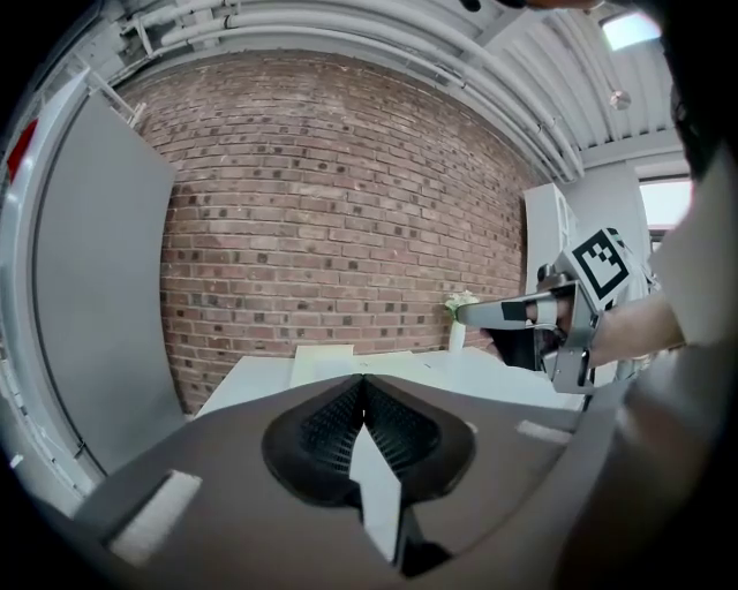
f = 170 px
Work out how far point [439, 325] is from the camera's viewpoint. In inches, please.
35.4 in
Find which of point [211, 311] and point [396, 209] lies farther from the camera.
point [396, 209]
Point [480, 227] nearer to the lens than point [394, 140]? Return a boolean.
false
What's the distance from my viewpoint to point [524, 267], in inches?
45.2 in
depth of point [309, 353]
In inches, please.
25.4 in
